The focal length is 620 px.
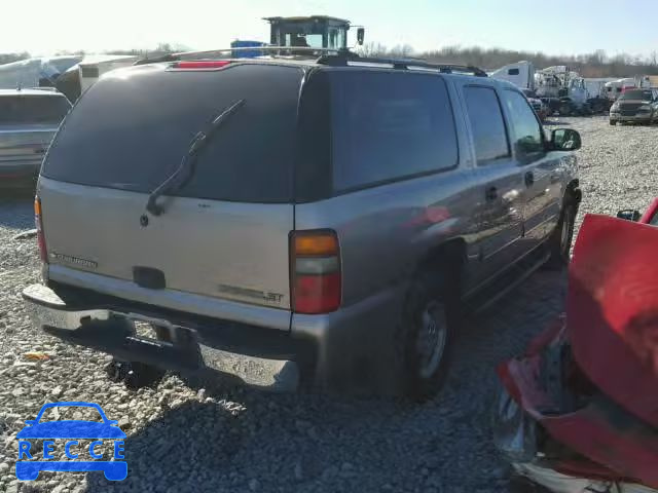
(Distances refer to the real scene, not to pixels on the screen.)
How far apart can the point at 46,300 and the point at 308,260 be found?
1.60 m

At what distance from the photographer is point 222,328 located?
291cm

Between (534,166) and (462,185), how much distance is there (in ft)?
5.07

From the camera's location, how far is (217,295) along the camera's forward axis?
9.52ft

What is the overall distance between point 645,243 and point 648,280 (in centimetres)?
19

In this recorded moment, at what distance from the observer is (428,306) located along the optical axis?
3.52 meters

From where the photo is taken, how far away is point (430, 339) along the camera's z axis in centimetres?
367

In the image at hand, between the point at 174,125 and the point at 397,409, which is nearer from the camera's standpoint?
the point at 174,125

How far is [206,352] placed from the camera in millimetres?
2826

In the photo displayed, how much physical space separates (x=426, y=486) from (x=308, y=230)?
135cm

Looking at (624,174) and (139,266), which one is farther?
(624,174)

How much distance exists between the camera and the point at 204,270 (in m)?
2.90

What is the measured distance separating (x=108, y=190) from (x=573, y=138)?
4369mm

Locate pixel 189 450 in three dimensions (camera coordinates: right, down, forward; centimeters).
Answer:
(-72, 106, 322)

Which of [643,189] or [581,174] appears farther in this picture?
[581,174]

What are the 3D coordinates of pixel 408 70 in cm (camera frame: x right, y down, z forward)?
(48, -106, 373)

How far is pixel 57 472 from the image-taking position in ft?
10.0

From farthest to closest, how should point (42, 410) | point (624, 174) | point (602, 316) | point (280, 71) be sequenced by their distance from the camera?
point (624, 174) > point (42, 410) > point (280, 71) > point (602, 316)

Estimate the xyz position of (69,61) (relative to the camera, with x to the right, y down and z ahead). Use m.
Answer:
(-12.35, -8.83, 29.58)

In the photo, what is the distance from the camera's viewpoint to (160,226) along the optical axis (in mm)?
2941

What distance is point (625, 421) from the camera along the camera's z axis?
2.22 metres

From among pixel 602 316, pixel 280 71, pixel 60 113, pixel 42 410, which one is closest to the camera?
pixel 602 316

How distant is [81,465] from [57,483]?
14cm
